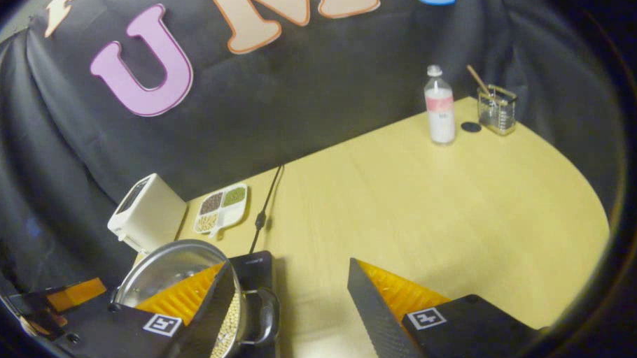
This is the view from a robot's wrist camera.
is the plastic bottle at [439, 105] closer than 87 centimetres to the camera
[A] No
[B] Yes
[B] Yes
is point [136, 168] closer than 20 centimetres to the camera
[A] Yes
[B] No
[B] No
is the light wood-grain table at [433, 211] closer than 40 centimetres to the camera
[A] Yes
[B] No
[A] Yes
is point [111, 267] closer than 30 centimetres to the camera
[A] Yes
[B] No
[B] No
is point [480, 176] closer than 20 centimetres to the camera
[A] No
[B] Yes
[A] No
